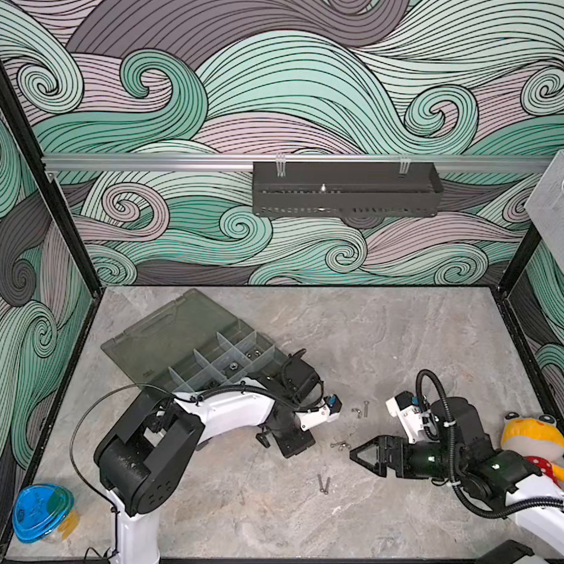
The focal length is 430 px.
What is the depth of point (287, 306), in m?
1.196
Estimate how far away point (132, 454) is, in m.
0.506
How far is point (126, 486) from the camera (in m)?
0.491
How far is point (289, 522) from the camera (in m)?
0.833
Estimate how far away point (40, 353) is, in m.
1.005
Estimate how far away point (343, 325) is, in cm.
115.3
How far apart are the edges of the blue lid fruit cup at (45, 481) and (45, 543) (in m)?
0.099
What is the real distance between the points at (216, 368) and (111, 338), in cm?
31.3
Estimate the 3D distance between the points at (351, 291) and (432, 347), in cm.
27.3
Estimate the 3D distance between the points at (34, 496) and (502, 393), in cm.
100.3
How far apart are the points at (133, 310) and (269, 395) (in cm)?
67.1
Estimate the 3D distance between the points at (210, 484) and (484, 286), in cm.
93.2
